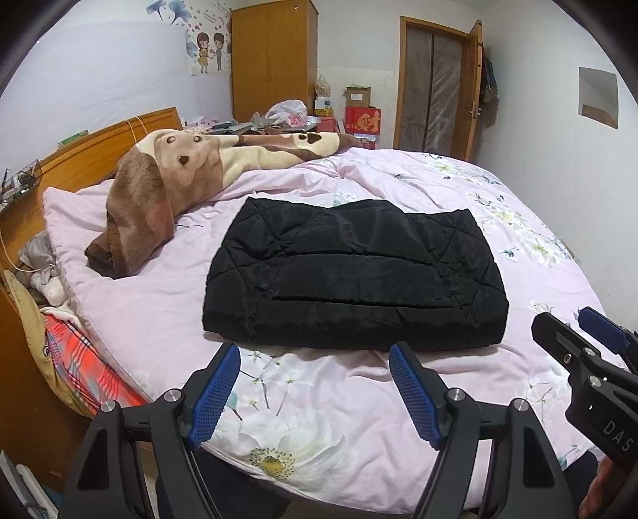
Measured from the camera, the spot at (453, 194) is 76.2 cm away.
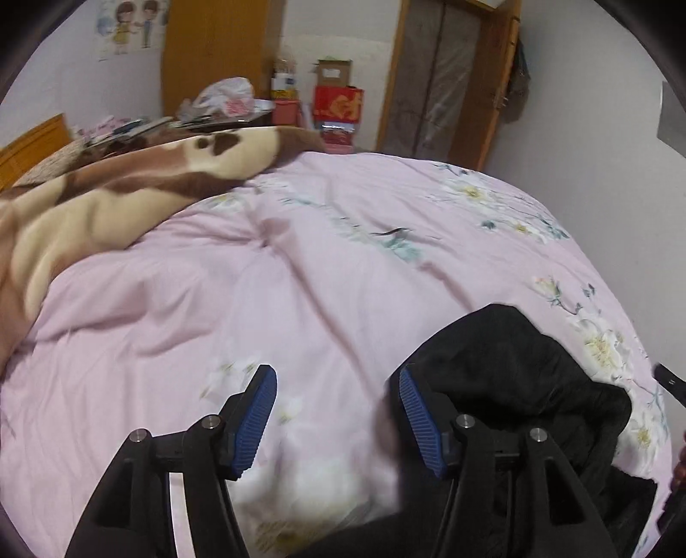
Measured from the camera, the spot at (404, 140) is 222.6 cm away.
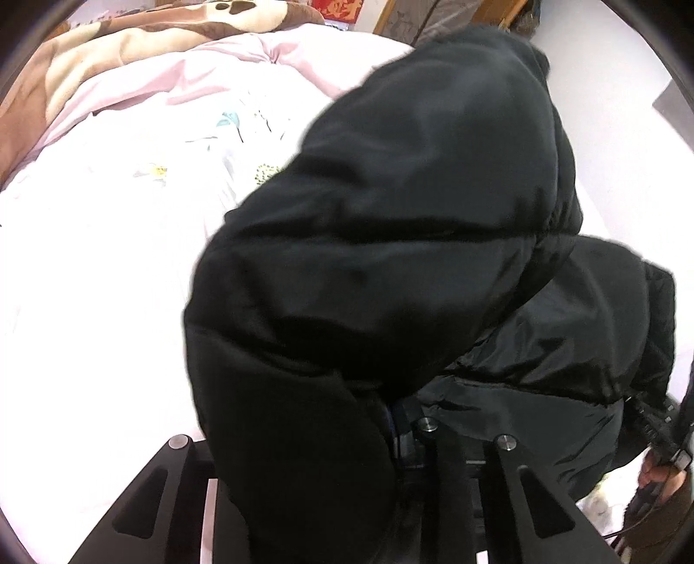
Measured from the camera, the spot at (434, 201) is 7.7 cm away.
